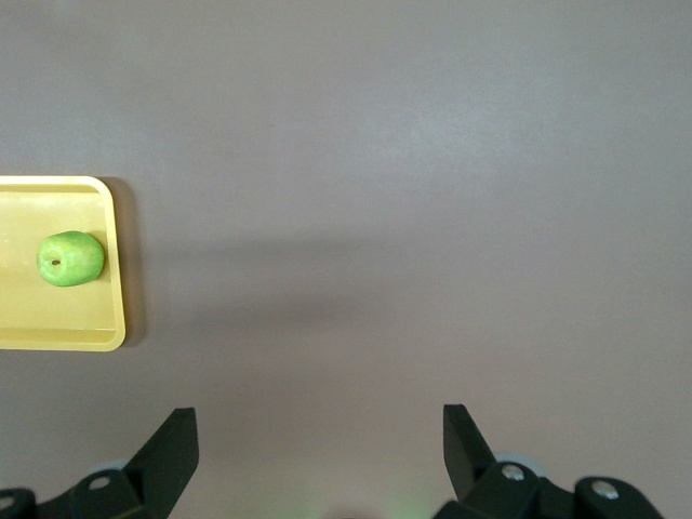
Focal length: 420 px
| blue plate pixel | blue plate not found |
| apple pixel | x=71, y=258 |
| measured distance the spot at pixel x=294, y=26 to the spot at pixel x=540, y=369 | 601 millimetres |
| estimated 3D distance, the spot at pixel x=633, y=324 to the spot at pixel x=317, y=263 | 468 millimetres |
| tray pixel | x=65, y=328 |
